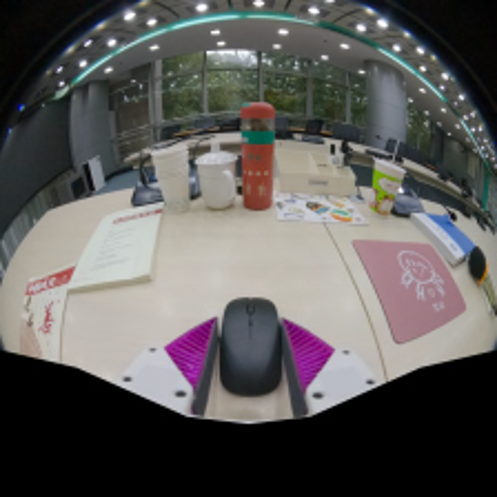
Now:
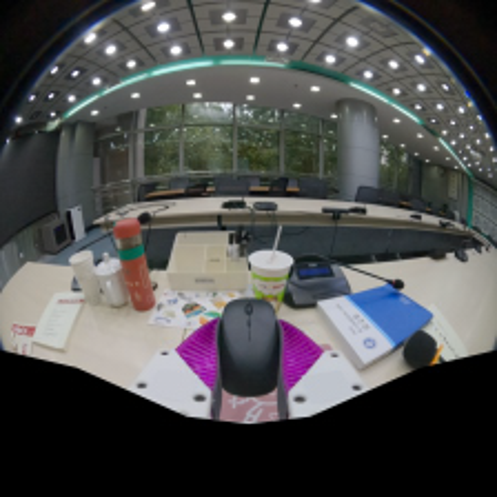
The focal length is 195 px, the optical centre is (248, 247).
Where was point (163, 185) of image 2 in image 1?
[187, 126]
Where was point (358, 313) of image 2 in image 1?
[438, 227]
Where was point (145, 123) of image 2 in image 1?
[162, 72]
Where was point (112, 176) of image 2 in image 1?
[127, 125]
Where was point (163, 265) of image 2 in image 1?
hidden
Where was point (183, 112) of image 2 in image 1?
[204, 58]
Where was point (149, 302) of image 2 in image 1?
[270, 199]
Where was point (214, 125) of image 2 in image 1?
[236, 70]
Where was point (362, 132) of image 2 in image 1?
[391, 91]
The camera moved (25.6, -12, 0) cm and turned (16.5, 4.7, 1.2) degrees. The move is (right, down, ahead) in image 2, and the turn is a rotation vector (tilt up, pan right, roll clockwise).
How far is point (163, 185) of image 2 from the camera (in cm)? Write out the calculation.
Match in image 1: (187, 126)
Lens distortion: too large to triangulate
Depth by eye ≈ 454.1 cm
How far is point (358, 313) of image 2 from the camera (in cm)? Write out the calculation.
Match in image 1: (438, 227)
Lens distortion: too large to triangulate
Depth by eye ≈ 37.9 cm
